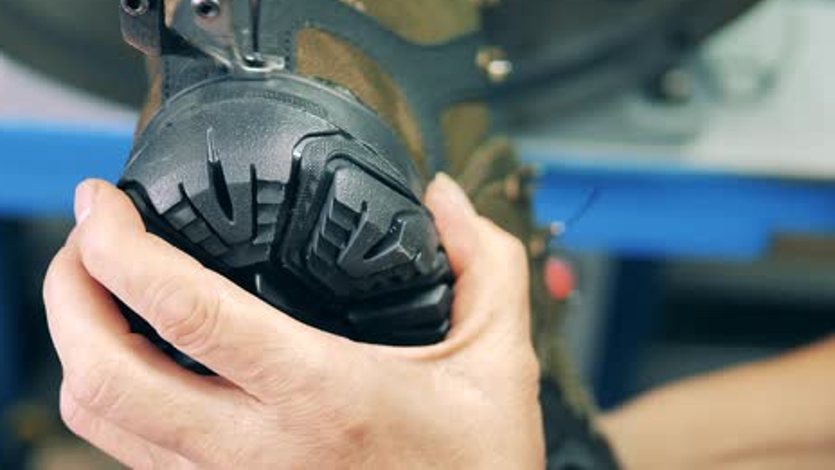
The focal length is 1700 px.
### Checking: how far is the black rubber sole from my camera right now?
The z-distance from the camera to the black rubber sole is 48.9 cm.

